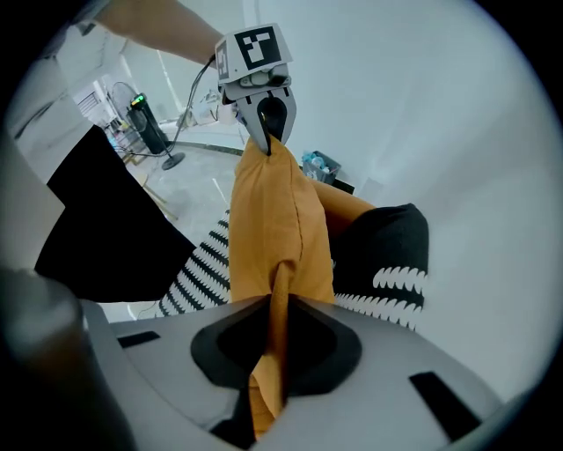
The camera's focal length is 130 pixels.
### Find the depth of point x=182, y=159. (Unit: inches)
Approx. 55.5 inches

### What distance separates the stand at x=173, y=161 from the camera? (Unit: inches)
Approx. 54.5 inches

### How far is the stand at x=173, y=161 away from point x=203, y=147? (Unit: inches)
Approx. 17.8 inches

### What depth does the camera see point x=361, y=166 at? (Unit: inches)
Approx. 35.3 inches

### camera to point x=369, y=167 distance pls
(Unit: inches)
Approx. 34.3 inches

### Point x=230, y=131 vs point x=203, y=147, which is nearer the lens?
Point x=230, y=131

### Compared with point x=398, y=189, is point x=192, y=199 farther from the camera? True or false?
True

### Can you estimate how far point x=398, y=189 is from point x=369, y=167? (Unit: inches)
Approx. 12.9 inches

